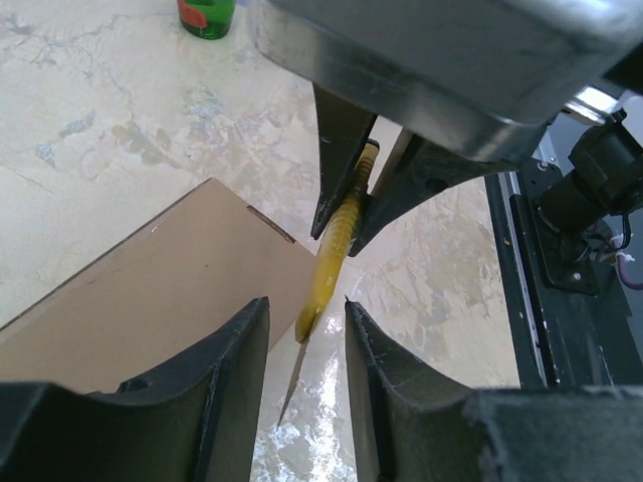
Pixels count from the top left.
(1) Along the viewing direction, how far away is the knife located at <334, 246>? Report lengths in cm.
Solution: 15.2 centimetres
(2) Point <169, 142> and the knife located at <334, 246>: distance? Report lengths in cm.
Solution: 29.3 centimetres
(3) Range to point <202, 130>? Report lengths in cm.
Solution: 39.8 centimetres
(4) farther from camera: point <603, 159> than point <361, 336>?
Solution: yes
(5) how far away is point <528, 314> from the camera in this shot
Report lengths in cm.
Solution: 41.0 centimetres
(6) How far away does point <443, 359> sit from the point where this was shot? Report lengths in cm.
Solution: 34.8 centimetres
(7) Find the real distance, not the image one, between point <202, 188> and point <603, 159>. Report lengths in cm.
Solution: 38.6 centimetres
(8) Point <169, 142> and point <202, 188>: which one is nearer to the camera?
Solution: point <202, 188>
